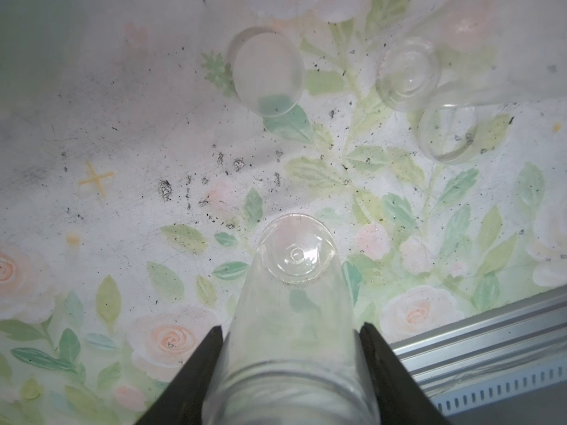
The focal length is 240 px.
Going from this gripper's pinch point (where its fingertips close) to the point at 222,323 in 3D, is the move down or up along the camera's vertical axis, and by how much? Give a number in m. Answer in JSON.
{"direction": "down", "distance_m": 0.064}

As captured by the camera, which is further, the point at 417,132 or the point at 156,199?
the point at 156,199

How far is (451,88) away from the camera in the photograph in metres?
0.192

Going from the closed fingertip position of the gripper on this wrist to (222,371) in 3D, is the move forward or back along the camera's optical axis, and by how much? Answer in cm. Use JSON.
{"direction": "back", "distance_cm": 2.0}

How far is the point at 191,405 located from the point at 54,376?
0.350m

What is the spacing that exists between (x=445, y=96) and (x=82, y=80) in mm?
298

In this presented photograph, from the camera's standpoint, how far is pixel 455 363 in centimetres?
28.9

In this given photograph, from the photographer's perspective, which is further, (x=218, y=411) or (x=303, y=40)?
(x=303, y=40)

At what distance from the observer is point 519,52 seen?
0.185 meters

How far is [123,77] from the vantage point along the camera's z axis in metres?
0.193

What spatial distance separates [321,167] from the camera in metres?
0.214

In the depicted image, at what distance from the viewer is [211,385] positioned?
0.076 meters

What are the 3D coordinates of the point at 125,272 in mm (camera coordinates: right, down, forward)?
(-157, 56, 248)

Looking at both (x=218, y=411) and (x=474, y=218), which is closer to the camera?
(x=218, y=411)

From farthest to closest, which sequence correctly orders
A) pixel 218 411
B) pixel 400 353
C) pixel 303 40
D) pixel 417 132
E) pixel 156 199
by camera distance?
pixel 400 353 > pixel 156 199 > pixel 417 132 > pixel 303 40 > pixel 218 411

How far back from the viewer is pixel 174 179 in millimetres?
218

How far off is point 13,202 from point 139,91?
0.155m

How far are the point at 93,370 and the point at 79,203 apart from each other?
0.191 meters

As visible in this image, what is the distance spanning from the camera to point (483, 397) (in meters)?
0.307

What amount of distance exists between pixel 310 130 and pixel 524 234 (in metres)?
0.244

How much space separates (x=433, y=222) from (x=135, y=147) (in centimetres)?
28.3

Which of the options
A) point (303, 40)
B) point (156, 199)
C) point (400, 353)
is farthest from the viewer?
point (400, 353)

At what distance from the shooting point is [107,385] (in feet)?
0.970

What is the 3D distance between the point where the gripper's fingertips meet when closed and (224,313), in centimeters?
18.7

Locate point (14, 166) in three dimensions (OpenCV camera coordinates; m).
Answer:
(-0.232, -0.038, 0.216)

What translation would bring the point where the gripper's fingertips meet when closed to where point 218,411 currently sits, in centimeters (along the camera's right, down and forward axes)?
(-2.2, 0.4, -2.8)

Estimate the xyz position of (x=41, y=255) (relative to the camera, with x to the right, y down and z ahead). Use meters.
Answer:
(-0.233, 0.038, 0.242)
